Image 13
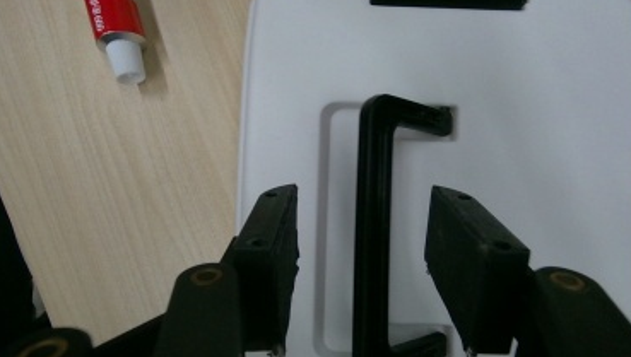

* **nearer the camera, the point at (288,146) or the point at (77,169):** The point at (288,146)
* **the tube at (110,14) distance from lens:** 17.5 centimetres
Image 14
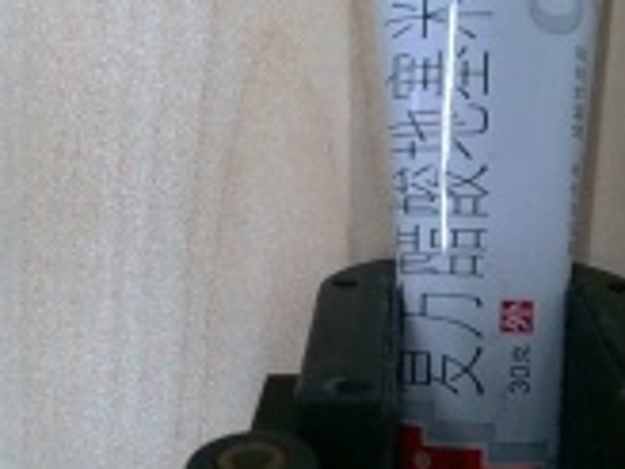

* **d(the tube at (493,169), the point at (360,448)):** 3.0 centimetres
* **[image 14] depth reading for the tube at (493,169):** 8.0 centimetres
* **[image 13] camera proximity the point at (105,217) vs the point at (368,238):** The point at (368,238)
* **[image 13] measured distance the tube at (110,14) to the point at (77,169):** 7.8 centimetres
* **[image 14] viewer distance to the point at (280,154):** 11.1 centimetres
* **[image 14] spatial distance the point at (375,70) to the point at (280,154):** 1.7 centimetres
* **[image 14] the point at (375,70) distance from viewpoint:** 10.9 centimetres
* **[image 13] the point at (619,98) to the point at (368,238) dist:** 13.0 centimetres
